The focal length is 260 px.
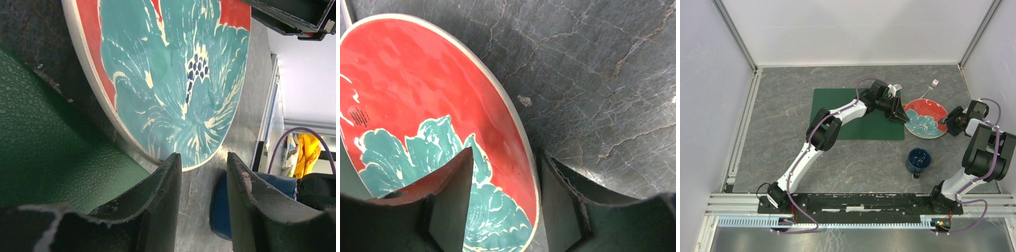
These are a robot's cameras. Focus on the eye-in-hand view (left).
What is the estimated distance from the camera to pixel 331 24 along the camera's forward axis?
0.643 feet

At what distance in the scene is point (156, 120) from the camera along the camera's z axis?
0.161 metres

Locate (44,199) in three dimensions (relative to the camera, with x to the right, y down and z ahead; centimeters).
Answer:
(-5.1, 3.1, 11.6)

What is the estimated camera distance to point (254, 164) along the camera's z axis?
0.461 m

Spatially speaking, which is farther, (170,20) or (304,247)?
(170,20)

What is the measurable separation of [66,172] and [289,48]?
531 mm

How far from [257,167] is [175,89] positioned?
0.334 m

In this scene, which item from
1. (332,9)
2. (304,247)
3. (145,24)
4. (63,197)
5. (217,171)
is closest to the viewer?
(304,247)

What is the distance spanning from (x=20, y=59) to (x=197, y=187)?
0.640ft

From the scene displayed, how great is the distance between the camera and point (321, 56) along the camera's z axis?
50.9 centimetres

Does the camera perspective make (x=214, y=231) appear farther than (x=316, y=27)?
Yes

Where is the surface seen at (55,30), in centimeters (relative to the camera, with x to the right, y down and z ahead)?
(-4.5, -3.9, 11.3)

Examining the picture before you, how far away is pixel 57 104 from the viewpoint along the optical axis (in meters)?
0.116

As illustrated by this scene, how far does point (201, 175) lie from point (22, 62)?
194 millimetres

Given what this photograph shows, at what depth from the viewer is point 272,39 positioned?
0.511m

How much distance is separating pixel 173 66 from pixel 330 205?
0.350 metres

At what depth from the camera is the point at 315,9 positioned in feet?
0.642

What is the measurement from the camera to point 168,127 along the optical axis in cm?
17.4

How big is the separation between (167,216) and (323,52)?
1.794ft

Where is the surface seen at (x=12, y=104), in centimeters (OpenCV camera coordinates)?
(-5.5, -0.8, 10.2)

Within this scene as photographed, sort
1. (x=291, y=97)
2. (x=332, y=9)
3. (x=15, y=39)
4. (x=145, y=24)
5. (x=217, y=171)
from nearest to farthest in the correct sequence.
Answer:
(x=15, y=39) < (x=145, y=24) < (x=332, y=9) < (x=217, y=171) < (x=291, y=97)

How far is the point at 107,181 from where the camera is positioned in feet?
0.481

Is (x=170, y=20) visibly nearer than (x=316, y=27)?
Yes
